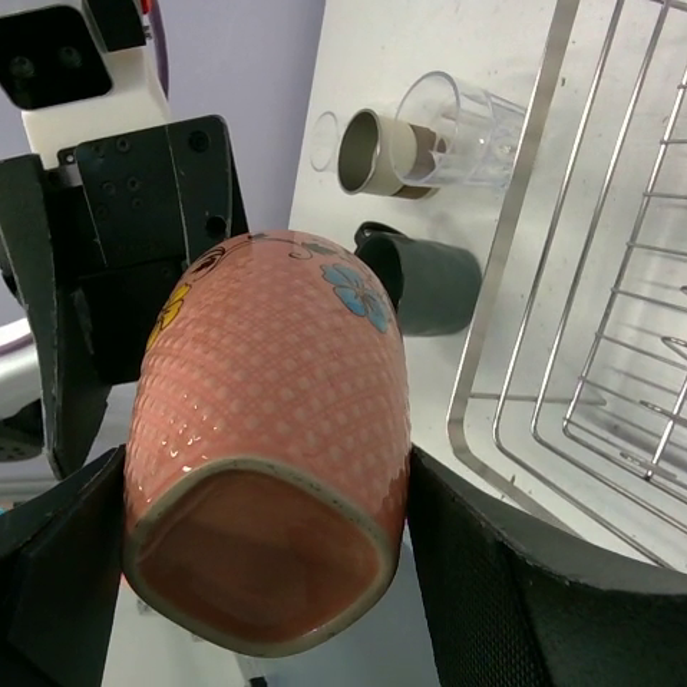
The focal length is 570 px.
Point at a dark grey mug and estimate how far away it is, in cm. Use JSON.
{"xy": [430, 278], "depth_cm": 46.0}
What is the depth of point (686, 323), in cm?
33.2
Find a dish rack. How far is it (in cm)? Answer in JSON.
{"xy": [584, 408], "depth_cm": 39.3}
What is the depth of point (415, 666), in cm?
55.2
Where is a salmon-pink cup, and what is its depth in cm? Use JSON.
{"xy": [268, 448], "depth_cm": 9.7}
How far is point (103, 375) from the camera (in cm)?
23.5
